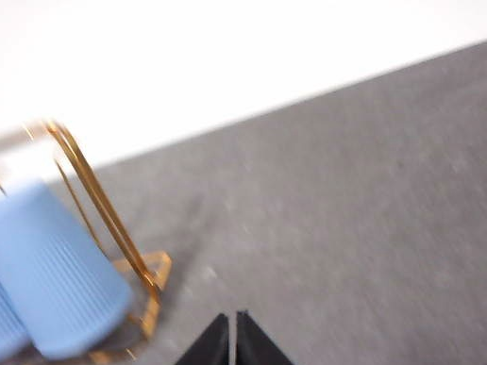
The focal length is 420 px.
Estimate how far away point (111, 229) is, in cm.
36.0
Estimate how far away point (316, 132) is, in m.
0.573
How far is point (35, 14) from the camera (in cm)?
65.1
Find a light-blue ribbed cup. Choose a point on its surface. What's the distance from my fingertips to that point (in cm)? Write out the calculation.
Where the fingertips would meet: at (233, 327), depth ≈ 12.3 cm
Light-blue ribbed cup: at (70, 297), depth ≈ 30.1 cm
Forward = object depth - fingertip depth = 30.1 - 12.3 = 17.8 cm
Right of the fingertips ≈ -11.4 cm
Down from the fingertips ≈ 2.2 cm
Distance = √(forward² + right² + down²) = √(17.8² + (-11.4)² + 2.2²) = 21.3 cm
